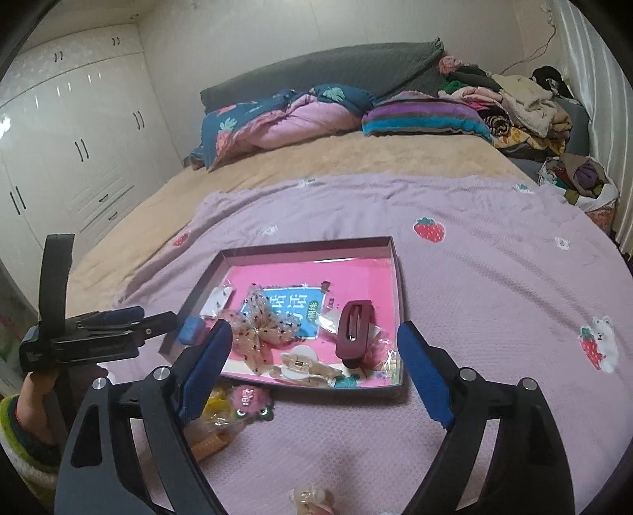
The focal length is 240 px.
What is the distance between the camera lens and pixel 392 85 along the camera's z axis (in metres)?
1.433

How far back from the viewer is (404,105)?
0.904 meters

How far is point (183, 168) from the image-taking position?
2.504 meters

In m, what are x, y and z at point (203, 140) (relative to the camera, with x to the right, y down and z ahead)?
(-0.658, -0.708, 1.213)

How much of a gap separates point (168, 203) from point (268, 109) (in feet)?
2.321

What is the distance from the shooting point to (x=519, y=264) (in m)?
0.274

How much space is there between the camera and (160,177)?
2205 mm

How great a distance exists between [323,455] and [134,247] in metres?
0.864

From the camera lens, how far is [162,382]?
2.61 inches

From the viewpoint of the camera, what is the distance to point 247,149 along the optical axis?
48.51 inches

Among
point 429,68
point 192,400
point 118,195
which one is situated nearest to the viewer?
point 192,400

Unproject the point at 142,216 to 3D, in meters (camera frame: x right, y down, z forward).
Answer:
(-0.848, -0.214, 0.971)

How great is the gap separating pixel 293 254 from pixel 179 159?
284.3cm

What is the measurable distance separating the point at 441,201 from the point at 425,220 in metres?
0.089

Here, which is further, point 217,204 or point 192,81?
point 192,81

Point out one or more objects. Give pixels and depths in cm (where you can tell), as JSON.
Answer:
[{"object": "shallow box tray", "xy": [309, 247], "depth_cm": 39.2}, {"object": "maroon hair clip", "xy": [353, 326], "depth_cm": 25.1}, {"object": "wardrobe", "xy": [71, 138]}, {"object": "beige tulle bow", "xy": [262, 329], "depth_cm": 28.7}]

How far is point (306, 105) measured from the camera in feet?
3.680

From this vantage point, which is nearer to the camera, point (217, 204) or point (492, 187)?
point (492, 187)
